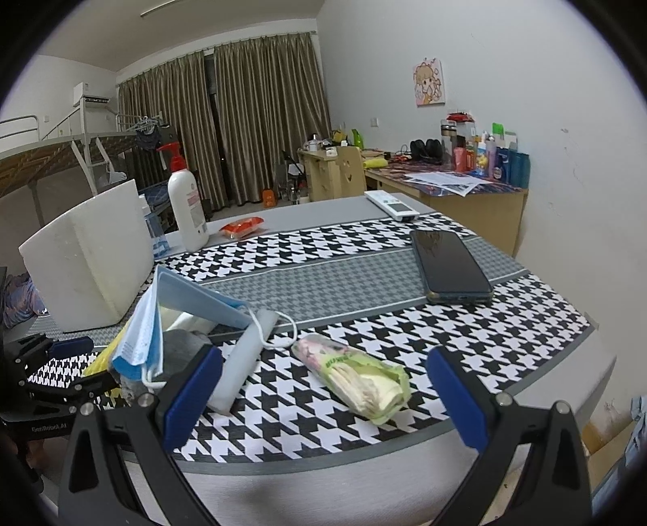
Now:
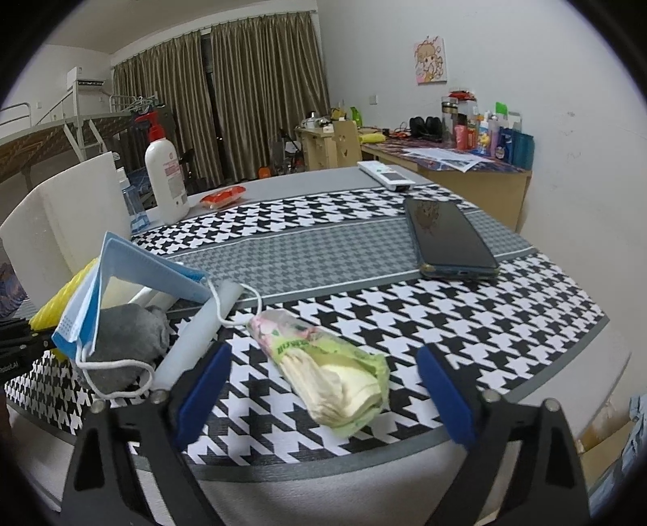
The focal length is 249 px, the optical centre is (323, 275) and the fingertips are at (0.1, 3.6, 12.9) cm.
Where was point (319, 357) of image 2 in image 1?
[357, 369]
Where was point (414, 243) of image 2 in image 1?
[421, 273]
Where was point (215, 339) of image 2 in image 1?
[259, 359]
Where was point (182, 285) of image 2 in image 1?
[227, 314]
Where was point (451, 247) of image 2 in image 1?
[452, 275]
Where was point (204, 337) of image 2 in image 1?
[250, 358]
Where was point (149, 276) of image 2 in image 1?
[196, 305]
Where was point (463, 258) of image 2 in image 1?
[463, 285]
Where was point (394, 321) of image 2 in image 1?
[407, 340]
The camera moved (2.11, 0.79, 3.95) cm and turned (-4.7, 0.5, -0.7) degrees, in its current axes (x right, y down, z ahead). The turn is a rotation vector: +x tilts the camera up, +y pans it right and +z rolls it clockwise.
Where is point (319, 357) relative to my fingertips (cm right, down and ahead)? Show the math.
Same point in image 1: (357, 369)
Lens distortion: too large to triangulate
Depth ~ 10.8 cm
Right of the camera = (x - centre x) * depth / focal length = (319 - 323) * 10.8 / 249 = -0.2 cm
Down from the camera = (y - centre y) * depth / focal length = (357 - 275) * 10.8 / 249 = 3.6 cm
From the fingertips = (right, down, depth) - fingertips = (-0.2, 3.6, 10.8) - (0.1, 3.6, 12.9) = (-0.3, 0.0, -2.1) cm
If I closed now, would that point be between the fingertips? yes
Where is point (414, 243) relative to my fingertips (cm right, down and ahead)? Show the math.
Same point in image 1: (421, 273)
Lens distortion: too large to triangulate
Depth ~ 22.6 cm
Right of the camera ~ 8.7 cm
Down from the camera ~ -3.1 cm
From the fingertips = (right, down, depth) - fingertips = (8.7, -3.1, 22.6) - (0.1, 3.6, 12.9) = (8.6, -6.7, 9.7) cm
If I closed now, would that point be between the fingertips? no
